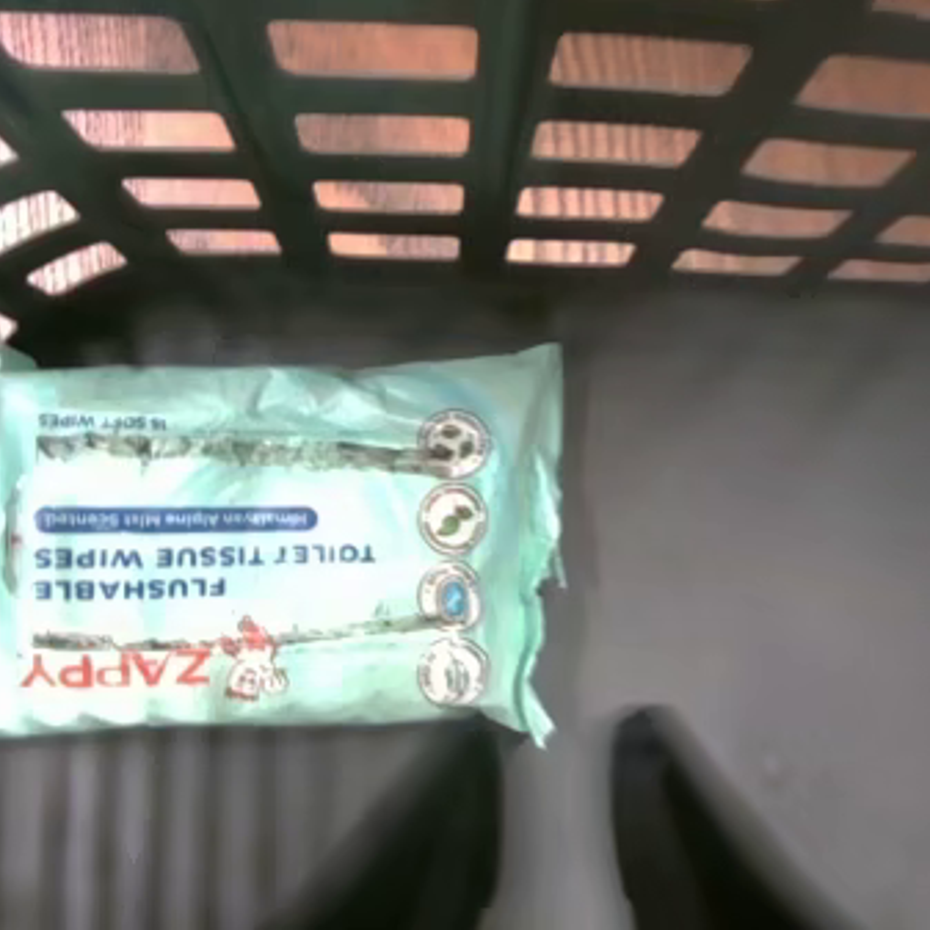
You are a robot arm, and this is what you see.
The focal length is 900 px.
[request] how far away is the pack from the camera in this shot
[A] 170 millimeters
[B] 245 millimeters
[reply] [A]
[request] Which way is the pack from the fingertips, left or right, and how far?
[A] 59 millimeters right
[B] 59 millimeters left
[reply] [B]
